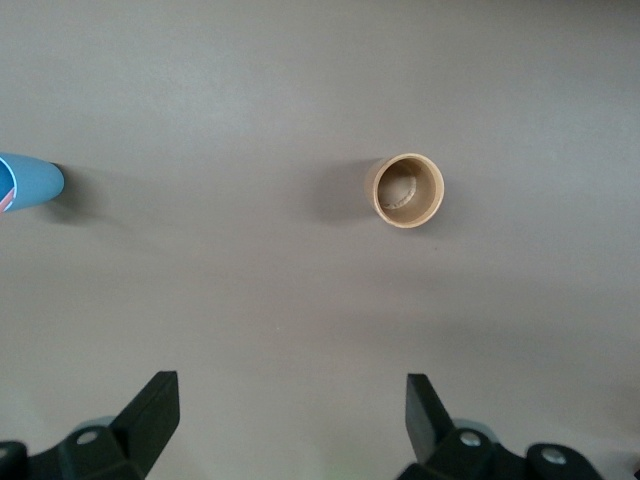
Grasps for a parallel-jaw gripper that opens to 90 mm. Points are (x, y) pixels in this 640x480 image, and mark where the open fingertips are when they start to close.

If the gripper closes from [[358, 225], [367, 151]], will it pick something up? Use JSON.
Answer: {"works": false, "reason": "slips"}

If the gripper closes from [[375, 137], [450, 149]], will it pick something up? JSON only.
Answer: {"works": false, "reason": "slips"}

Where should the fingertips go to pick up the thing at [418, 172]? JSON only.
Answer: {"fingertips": [[366, 204], [442, 205]]}

